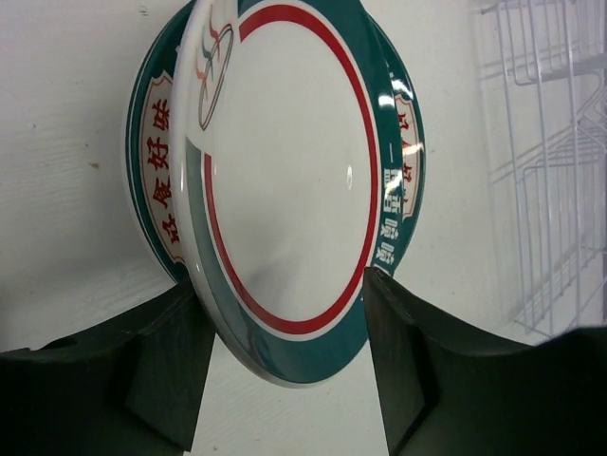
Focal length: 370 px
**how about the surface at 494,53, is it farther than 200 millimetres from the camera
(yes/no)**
Yes

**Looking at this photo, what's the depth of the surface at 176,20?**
159 millimetres

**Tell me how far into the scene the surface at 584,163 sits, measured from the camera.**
553 millimetres

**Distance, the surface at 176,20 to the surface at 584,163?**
619 millimetres

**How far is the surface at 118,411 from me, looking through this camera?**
69 millimetres

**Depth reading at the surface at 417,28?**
302 millimetres

